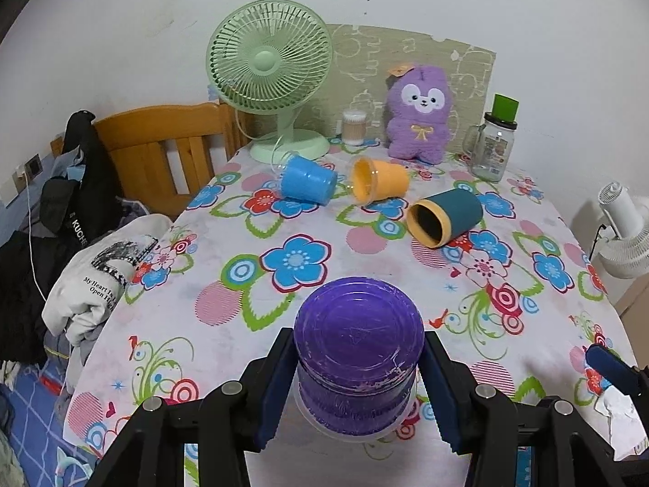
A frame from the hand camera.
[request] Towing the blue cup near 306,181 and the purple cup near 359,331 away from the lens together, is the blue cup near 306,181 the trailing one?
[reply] no
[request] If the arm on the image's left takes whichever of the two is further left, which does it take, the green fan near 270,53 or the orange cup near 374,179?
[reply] the green fan
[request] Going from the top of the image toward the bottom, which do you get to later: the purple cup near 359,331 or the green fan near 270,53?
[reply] the purple cup
